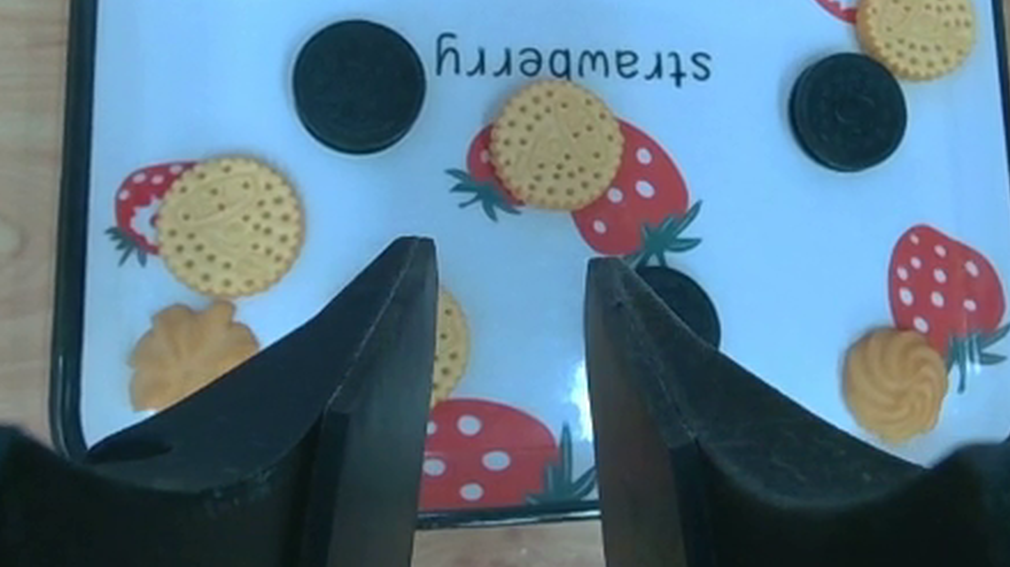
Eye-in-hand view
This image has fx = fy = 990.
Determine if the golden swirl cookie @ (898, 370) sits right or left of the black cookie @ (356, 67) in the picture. right
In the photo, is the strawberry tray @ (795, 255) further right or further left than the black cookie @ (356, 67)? right
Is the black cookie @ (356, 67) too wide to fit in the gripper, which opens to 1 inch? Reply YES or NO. YES.
